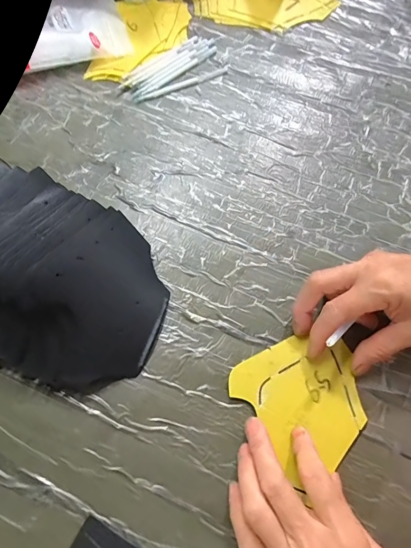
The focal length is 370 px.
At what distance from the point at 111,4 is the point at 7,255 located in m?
0.341

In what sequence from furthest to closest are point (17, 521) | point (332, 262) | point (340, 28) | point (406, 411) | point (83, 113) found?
point (340, 28)
point (83, 113)
point (332, 262)
point (406, 411)
point (17, 521)

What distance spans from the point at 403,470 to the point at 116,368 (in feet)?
0.763

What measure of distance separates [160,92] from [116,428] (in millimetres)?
346

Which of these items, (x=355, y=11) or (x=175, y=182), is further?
(x=355, y=11)

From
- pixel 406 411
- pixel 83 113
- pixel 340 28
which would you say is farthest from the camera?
pixel 340 28

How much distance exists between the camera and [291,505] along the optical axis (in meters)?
0.230

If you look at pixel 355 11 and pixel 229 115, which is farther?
pixel 355 11

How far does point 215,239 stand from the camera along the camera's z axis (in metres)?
0.346

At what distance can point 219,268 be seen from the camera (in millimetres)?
336

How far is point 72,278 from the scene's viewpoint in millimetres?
279

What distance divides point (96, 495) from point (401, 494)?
0.740 ft

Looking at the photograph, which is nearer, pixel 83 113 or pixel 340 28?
pixel 83 113

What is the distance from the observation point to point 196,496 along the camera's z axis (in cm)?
27.0

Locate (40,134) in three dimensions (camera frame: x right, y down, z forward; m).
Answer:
(-0.175, -0.148, 0.387)

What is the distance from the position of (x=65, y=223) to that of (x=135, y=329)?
0.339 ft

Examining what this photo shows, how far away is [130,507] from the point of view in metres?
0.267

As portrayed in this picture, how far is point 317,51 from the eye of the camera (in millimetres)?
426

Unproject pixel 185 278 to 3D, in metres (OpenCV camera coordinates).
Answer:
(-0.018, 0.005, 0.333)

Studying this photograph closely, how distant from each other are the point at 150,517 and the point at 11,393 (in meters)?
0.144

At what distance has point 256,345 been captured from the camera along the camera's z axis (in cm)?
31.1

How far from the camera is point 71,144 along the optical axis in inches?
15.13

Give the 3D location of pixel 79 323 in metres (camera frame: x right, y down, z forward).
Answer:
(-0.098, 0.038, 0.282)
